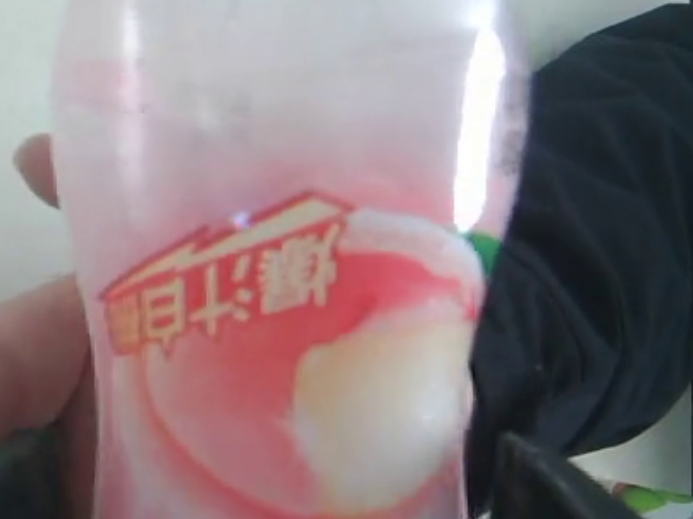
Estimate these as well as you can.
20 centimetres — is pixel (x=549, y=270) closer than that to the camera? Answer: no
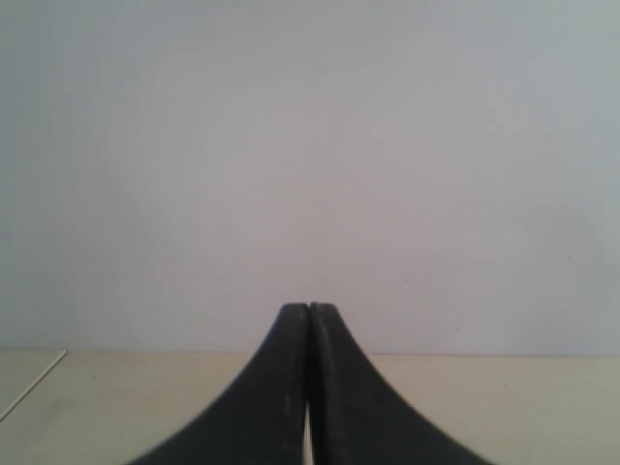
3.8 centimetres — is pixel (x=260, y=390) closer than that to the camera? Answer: no
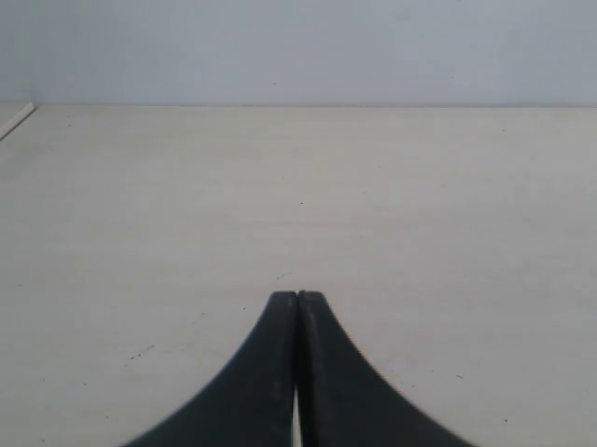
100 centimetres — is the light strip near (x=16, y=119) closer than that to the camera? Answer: yes
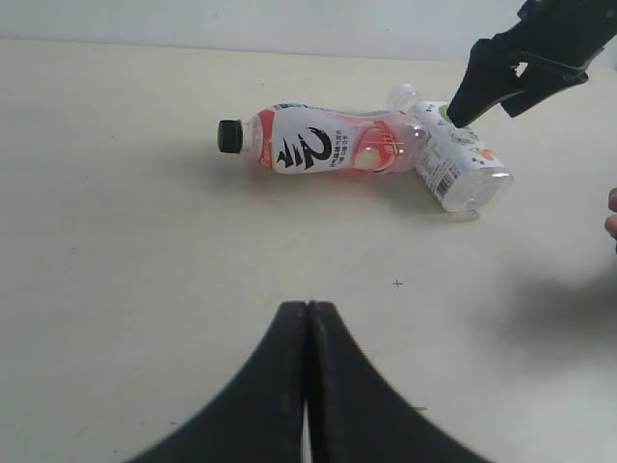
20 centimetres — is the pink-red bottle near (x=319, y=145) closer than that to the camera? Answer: no
